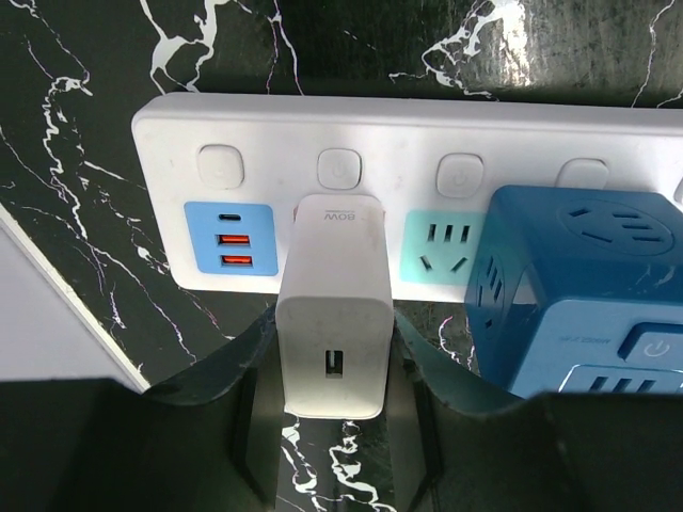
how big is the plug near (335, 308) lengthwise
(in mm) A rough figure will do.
74 mm
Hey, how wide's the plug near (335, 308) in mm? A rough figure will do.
30 mm
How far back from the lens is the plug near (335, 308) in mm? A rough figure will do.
108 mm
